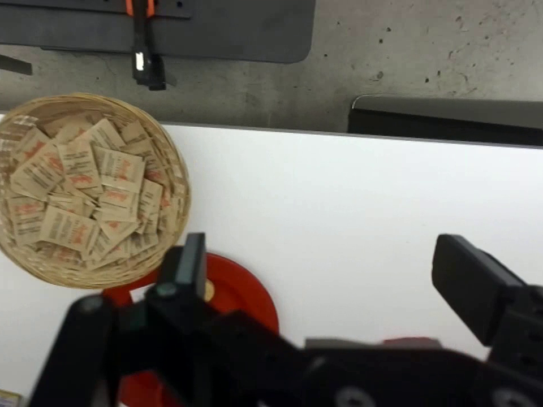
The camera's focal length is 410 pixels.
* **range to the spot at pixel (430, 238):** 611 millimeters.
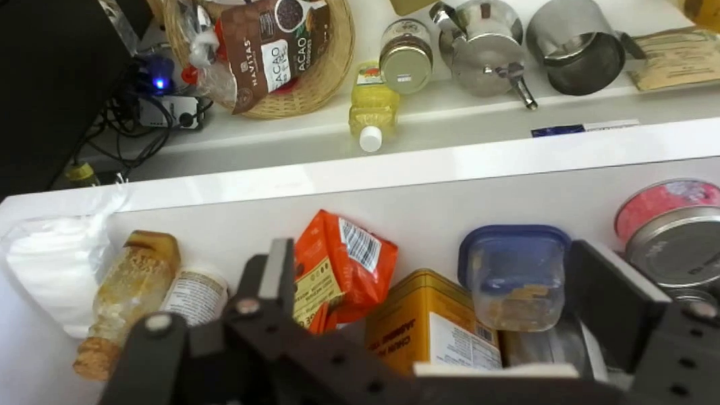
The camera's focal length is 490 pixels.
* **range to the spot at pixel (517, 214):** 358 millimeters.
